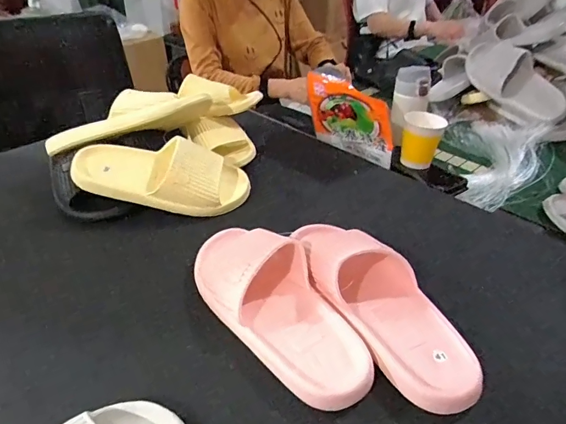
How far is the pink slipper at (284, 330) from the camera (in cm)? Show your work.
Opposite edges: (214, 234), (368, 392)
True span across the view ≈ 22.8 cm
Span in pixels = sqrt((368 - 214)^2 + (392 - 234)^2) = 221 px
Focal length ≈ 420 px
Distance from the camera = focal length * true span / span in pixels = 420 * 22.8 / 221 = 43.3 cm
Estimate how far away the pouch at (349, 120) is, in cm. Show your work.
Opposite edges: (310, 72), (389, 168)
True span across the view ≈ 22.4 cm
Span in pixels = sqrt((389 - 310)^2 + (168 - 72)^2) = 124 px
Distance from the camera = focal length * true span / span in pixels = 420 * 22.4 / 124 = 75.9 cm
